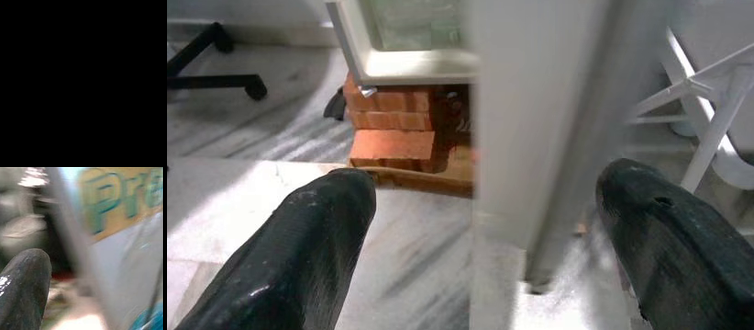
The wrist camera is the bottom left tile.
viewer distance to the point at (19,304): 7 cm
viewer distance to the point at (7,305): 7 cm
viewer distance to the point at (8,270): 8 cm
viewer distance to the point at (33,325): 8 cm
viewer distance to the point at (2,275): 8 cm
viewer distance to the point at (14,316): 7 cm
